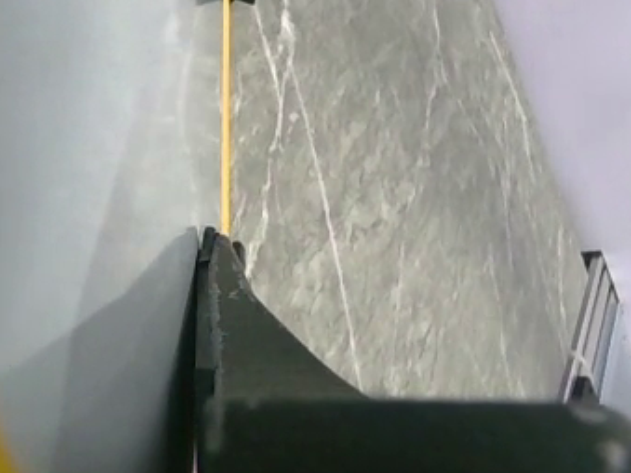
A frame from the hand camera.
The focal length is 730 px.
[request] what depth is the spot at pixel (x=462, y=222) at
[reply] 0.591 m
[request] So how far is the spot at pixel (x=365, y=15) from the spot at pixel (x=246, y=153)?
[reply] 0.182 m
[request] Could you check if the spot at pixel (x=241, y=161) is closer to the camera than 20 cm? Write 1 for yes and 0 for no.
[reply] 0
